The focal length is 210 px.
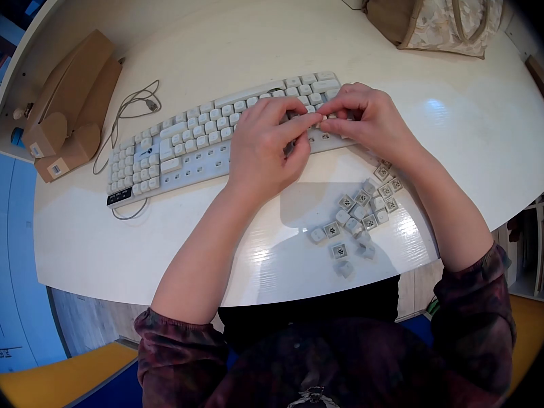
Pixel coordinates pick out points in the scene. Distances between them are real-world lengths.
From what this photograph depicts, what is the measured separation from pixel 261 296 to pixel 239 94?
283 millimetres

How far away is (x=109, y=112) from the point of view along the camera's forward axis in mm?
357

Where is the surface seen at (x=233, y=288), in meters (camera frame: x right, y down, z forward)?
(-0.050, 0.114, 0.260)

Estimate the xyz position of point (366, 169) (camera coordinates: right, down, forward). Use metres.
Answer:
(0.124, -0.044, 0.252)

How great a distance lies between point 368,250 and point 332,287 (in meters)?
0.06

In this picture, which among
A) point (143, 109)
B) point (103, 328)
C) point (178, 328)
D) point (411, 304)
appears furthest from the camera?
point (103, 328)

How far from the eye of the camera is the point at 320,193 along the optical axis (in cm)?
25.8

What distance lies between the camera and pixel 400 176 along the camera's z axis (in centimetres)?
23.3

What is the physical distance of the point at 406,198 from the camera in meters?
0.23

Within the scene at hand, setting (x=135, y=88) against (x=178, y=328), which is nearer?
(x=178, y=328)

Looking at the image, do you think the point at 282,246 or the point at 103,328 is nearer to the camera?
the point at 282,246

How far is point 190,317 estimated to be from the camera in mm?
214

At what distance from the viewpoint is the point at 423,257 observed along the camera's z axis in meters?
0.22

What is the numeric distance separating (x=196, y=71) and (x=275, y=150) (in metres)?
0.27

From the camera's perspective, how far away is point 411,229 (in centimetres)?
22.9

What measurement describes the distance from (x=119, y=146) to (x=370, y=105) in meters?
0.41

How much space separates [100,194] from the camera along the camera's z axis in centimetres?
31.1

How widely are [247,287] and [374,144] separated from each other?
0.23 m

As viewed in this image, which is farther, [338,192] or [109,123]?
[109,123]

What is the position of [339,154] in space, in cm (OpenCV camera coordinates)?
(8.9, -6.4, 25.9)

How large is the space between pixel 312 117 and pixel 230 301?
0.26 metres

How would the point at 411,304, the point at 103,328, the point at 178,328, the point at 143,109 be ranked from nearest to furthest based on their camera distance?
the point at 178,328
the point at 143,109
the point at 411,304
the point at 103,328

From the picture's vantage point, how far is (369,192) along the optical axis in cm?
23.9
